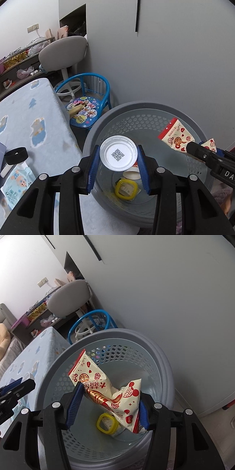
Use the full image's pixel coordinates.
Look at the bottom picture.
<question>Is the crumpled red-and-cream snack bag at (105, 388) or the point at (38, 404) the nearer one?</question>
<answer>the crumpled red-and-cream snack bag at (105, 388)</answer>
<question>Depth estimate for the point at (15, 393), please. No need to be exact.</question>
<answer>about 9 centimetres</answer>
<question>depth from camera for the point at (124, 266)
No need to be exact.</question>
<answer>about 25 centimetres</answer>
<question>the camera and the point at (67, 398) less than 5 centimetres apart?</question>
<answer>no</answer>
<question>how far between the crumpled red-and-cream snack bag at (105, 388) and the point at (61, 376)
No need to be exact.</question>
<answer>about 18 centimetres</answer>
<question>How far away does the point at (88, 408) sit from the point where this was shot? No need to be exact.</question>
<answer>about 30 centimetres</answer>
